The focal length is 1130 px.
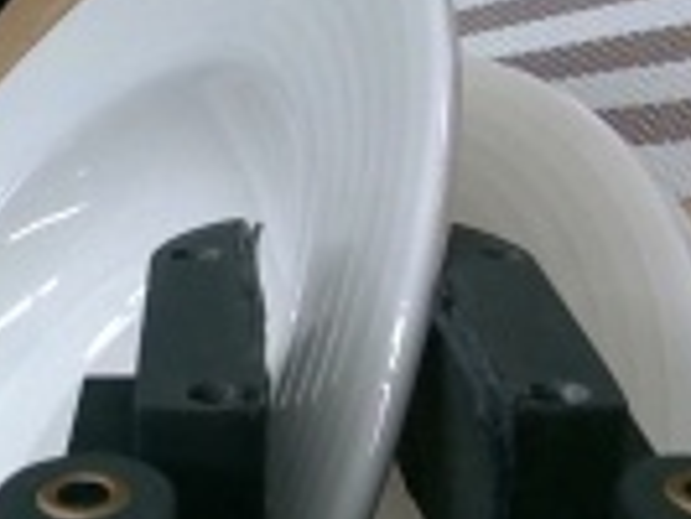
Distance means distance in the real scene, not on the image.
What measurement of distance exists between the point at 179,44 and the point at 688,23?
0.112 meters

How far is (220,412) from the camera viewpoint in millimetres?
75

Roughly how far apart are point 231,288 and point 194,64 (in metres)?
0.092

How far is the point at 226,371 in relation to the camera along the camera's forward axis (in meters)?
0.080

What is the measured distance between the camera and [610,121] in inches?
9.09

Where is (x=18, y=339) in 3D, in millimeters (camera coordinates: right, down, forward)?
(-64, 16, 216)

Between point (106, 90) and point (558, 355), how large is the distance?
0.439ft

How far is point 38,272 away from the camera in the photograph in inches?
8.41

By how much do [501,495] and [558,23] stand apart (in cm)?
20.6

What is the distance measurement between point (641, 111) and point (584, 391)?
16.1 centimetres

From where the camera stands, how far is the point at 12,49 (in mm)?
538

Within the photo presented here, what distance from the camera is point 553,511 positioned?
0.075m

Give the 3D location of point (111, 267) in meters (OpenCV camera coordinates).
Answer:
(-0.043, 0.001, 0.204)

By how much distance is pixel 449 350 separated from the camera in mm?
84

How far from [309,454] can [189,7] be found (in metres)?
0.110

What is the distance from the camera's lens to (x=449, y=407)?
84mm

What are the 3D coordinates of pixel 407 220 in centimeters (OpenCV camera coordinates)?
(0.5, -0.3, 8.9)

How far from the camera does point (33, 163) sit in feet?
0.691
